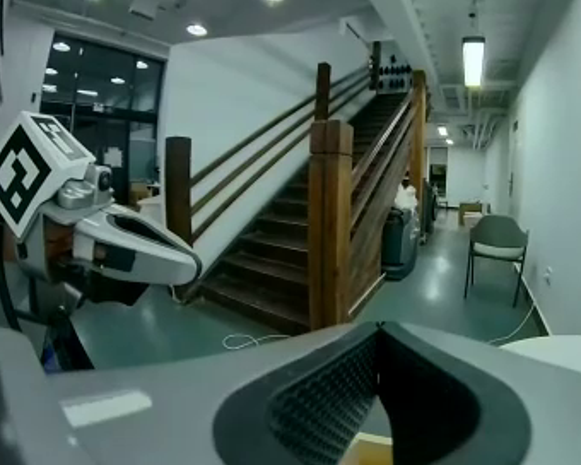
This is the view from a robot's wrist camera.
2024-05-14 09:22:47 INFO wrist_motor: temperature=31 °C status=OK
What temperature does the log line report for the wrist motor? 31 °C
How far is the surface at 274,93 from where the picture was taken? I'd estimate 8.4 feet.
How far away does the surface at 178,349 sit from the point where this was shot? Depth: 5.2 feet.
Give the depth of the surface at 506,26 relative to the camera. Close to 4.2 feet.
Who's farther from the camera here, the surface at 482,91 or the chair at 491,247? That's the surface at 482,91.
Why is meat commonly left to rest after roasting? Resting allows the juices to redistribute, so that less liquid is lost when the meat is carved.
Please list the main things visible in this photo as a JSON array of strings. ["staircase", "wooden railings", "chair", "dark bin", "robot gripper", "black-and-white marker", "ceiling lights", "glass doors", "white cable"]
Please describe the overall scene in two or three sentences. The photo shows an indoor space with a green floor, pale walls and a dark staircase with wooden railings. A corridor with ceiling lights extends into the background on the right, while glass panels are visible on the left. Parts of robotic equipment occupy the foreground and the left side.
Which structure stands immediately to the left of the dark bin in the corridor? The staircase with its wooden railing stands immediately to the left of the dark bin.
